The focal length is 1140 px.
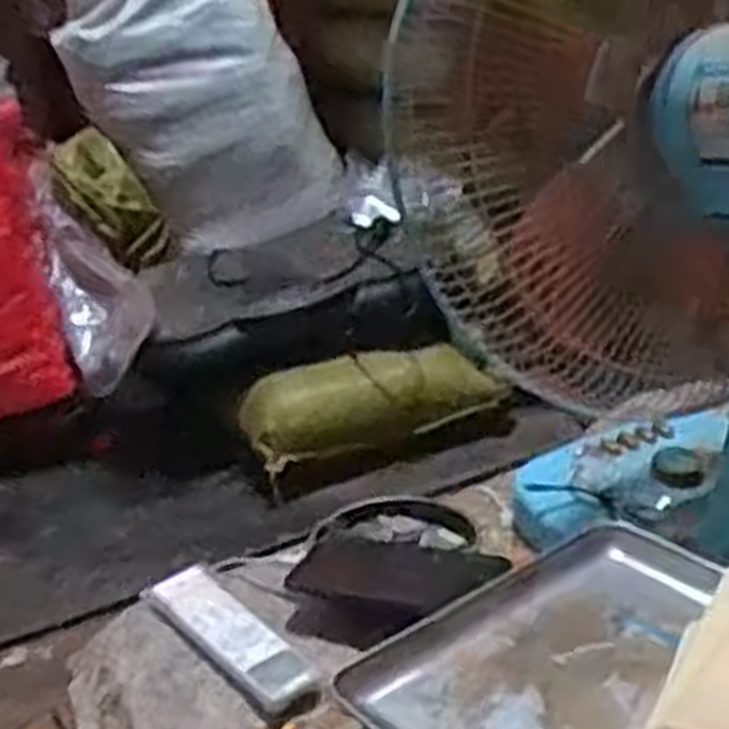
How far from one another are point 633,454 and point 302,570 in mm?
284

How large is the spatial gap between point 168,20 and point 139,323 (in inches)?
21.59

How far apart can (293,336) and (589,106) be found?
3.619 feet

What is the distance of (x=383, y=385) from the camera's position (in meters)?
1.874

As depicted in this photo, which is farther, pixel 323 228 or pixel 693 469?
pixel 323 228

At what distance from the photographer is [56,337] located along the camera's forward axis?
1.914 metres

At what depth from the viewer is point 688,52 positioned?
2.339 feet

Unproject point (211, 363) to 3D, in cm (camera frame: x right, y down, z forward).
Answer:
(-25.1, -0.1, 187.3)

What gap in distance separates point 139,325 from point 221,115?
1.343ft

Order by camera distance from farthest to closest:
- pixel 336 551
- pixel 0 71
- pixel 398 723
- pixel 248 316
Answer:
pixel 0 71 → pixel 248 316 → pixel 336 551 → pixel 398 723

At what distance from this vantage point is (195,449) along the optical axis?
1.863 metres

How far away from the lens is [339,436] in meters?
1.839

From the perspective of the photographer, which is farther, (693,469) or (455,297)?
(693,469)

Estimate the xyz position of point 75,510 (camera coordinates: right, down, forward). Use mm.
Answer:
(-465, 234, 1828)

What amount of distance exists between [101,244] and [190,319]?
27.6 centimetres

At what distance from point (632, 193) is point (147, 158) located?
1.396m

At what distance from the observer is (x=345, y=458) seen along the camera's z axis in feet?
6.003

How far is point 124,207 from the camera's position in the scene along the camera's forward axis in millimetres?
2096

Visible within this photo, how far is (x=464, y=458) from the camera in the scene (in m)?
1.867

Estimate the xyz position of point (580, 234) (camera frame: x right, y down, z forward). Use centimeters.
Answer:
(15.0, -9.0, 79.8)

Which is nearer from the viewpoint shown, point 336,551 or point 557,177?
point 557,177

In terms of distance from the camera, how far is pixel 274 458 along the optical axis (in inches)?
69.73

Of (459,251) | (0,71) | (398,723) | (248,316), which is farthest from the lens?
(0,71)
